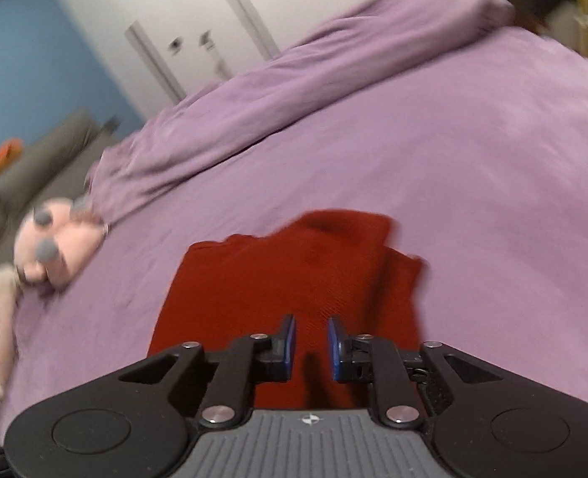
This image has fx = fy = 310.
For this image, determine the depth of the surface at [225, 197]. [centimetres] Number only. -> 58
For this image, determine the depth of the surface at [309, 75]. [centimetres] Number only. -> 66
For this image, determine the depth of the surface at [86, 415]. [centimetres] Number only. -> 5
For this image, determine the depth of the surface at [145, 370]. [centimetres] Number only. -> 8
